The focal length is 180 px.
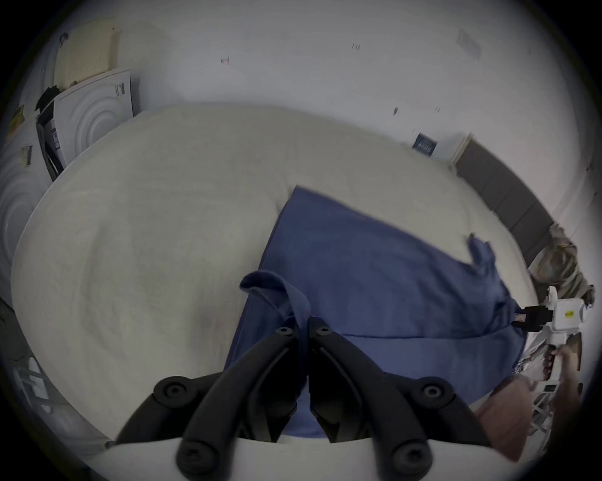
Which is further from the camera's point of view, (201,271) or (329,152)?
(329,152)

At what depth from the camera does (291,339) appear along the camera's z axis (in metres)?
0.080

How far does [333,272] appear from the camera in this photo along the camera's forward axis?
20.3 centimetres

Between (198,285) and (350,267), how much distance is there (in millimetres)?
173

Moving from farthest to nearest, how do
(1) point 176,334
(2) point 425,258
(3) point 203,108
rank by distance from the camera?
(3) point 203,108 → (2) point 425,258 → (1) point 176,334

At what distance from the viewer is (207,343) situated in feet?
0.428

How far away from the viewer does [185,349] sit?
0.120m

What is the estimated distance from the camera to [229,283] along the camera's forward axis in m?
0.170

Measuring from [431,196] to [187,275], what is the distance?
59.7cm

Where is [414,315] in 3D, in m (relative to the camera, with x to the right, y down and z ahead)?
(0.143, 0.093, 0.183)

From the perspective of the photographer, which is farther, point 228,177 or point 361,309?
point 228,177

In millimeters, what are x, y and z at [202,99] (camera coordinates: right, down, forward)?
(-565, -813, 700)

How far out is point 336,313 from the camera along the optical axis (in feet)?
0.562

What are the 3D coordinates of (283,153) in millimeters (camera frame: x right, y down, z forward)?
(-38, -186, 351)

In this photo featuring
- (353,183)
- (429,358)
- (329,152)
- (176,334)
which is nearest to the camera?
(176,334)

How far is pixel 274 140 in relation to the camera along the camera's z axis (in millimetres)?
393

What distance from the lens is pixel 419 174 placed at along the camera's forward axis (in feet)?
1.711

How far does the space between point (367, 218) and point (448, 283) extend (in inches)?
7.17

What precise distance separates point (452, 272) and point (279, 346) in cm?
33.3

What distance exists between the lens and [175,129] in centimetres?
36.5

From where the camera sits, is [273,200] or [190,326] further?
[273,200]

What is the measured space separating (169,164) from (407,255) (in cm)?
45.2

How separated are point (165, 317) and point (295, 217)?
0.645 feet
